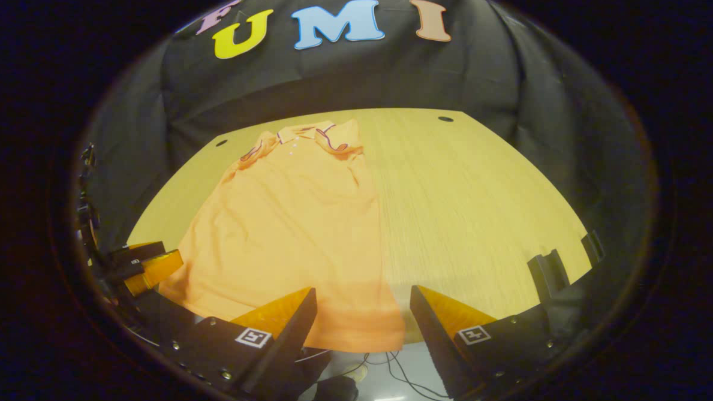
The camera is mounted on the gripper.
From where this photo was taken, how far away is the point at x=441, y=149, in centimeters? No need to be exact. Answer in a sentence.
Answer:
It's roughly 39 cm from the lens.
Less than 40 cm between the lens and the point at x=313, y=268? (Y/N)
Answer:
Y.
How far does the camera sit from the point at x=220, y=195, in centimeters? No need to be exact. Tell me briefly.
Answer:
32 cm or so.
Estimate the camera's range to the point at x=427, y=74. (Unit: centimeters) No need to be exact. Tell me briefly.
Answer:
Roughly 55 cm from the viewpoint.
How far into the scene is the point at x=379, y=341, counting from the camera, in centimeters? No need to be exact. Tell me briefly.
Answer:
Somewhere near 14 cm.
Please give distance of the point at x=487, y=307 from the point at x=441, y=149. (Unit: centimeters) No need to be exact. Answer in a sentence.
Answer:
My estimate is 37 cm.
